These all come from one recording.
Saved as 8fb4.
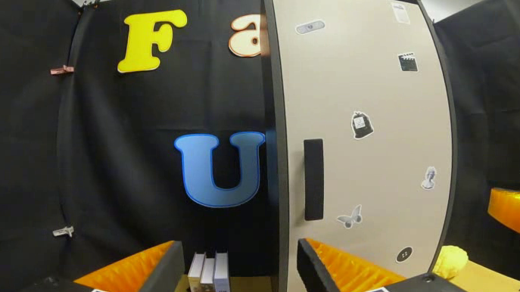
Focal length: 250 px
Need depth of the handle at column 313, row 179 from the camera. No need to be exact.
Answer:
364 millimetres
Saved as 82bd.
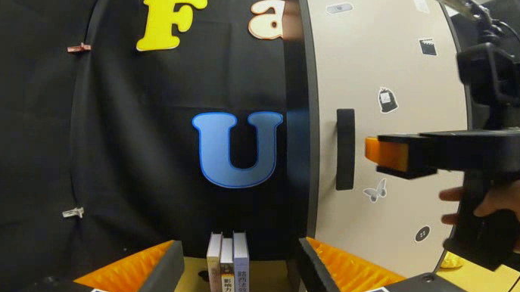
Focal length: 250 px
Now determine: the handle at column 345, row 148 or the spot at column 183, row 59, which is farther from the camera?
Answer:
the spot at column 183, row 59
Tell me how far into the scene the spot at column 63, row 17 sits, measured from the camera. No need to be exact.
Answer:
527 millimetres
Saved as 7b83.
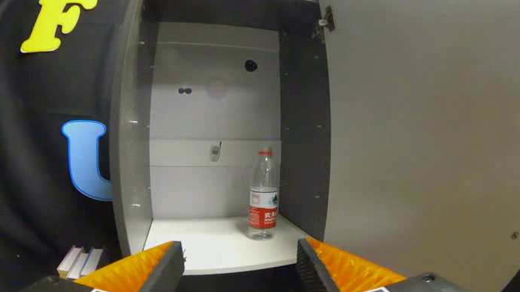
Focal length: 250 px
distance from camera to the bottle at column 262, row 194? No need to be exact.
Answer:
505 millimetres
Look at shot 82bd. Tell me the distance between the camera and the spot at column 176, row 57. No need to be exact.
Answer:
792 millimetres
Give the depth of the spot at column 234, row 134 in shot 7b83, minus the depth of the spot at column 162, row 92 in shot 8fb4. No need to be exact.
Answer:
-129 millimetres
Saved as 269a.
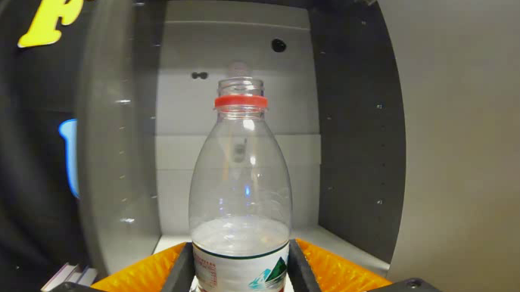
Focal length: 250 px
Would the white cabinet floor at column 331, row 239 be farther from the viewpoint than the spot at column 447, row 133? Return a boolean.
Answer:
true
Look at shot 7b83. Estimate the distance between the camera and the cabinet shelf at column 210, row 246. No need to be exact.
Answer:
463 millimetres
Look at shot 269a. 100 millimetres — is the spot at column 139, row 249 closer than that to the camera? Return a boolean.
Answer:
false
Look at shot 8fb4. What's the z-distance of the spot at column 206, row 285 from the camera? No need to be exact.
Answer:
451 millimetres
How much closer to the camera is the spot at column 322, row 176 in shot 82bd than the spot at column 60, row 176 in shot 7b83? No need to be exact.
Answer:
180 millimetres
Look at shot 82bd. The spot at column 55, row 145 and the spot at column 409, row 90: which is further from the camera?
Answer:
the spot at column 55, row 145
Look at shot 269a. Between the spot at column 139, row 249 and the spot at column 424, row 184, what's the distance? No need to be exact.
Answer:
389 millimetres
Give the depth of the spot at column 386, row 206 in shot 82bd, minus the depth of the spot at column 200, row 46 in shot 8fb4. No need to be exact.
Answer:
-432 millimetres
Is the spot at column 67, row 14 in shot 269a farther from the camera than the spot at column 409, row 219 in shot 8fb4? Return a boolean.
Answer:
true
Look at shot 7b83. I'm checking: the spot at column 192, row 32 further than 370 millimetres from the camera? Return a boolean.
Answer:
true
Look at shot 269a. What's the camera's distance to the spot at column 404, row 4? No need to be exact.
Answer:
230 millimetres
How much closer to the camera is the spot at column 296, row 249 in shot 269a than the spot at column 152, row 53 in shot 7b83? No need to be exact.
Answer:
390 millimetres
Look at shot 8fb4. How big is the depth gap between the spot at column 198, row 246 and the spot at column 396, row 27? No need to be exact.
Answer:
418 millimetres
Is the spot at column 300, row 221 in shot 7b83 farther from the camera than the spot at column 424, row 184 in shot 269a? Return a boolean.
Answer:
true
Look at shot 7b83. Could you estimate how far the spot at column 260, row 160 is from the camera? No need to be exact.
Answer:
530 millimetres
